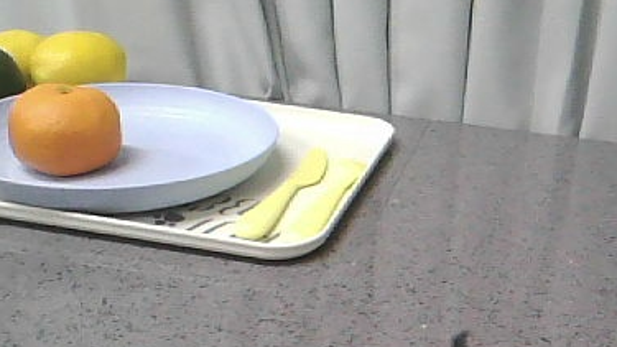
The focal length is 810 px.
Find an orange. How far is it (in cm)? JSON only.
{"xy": [64, 129], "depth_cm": 54.5}
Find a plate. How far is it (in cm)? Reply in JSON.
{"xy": [193, 142], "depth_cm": 66.3}
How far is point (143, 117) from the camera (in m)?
0.699
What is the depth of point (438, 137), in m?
0.728
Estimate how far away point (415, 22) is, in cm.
75.3
